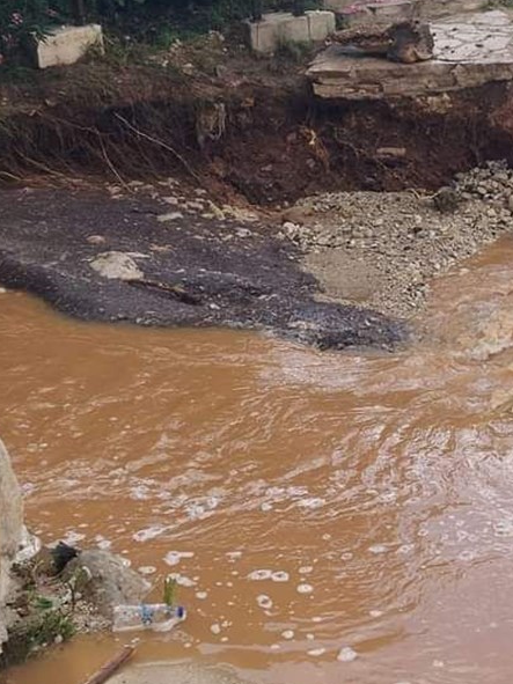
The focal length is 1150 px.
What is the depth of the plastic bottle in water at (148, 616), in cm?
445.7
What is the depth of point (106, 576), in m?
4.574
